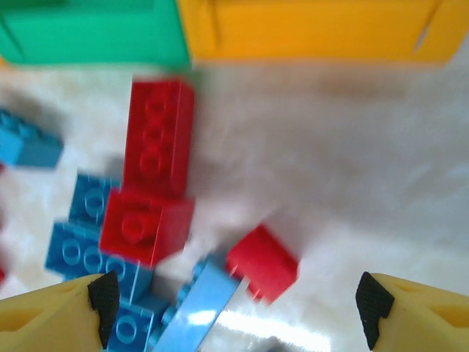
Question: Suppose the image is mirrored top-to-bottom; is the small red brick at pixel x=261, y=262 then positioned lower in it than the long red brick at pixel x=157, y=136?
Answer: no

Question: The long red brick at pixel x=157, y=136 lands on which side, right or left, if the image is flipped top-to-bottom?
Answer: left

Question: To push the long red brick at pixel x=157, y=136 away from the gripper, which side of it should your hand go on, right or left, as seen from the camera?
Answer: right

